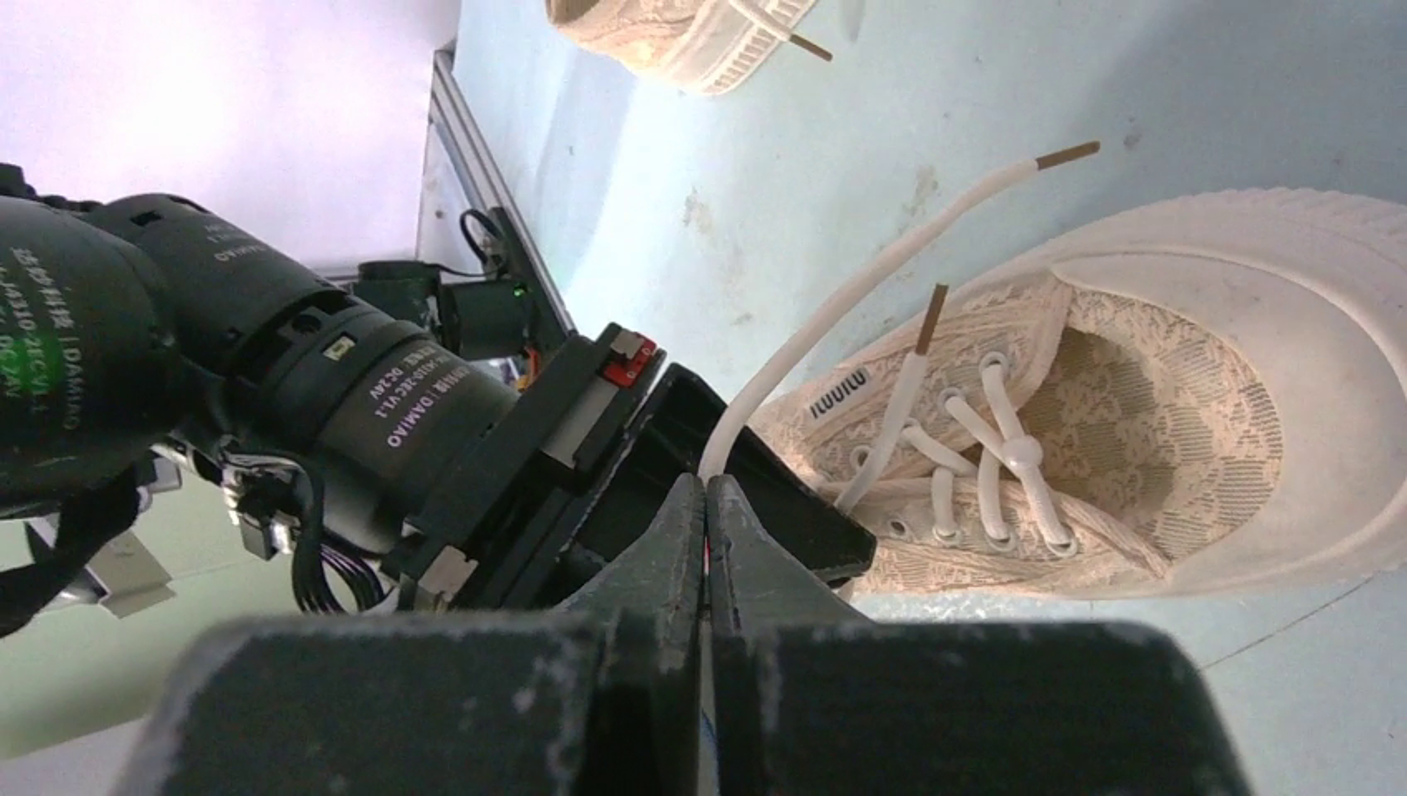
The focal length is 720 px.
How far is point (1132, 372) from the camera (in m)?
0.171
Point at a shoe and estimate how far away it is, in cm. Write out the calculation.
Location: (686, 42)
Opposite edges: (583, 47), (775, 47)
Size in the image = 775 - 583 = 192 px
True size ~ 8.1 cm
Depth = focal length * true size / size in the image = 720 * 8.1 / 192 = 30.4 cm
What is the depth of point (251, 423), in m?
0.155
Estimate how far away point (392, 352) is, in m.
0.167
